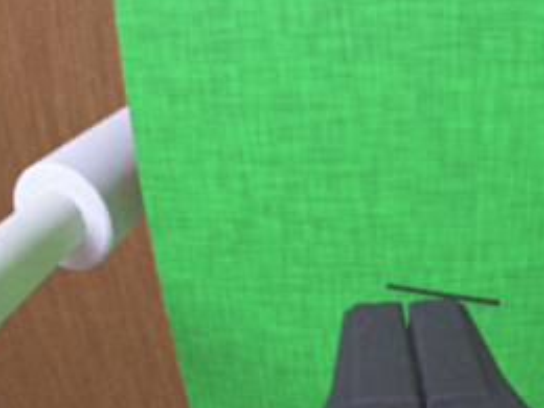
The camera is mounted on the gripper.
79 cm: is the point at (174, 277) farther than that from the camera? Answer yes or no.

No.

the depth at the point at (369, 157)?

Approximately 39.8 cm.

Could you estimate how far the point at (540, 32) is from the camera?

Approximately 33.6 cm.

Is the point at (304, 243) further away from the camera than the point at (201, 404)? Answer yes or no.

No.

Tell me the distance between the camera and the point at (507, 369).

Approximately 44.2 cm.

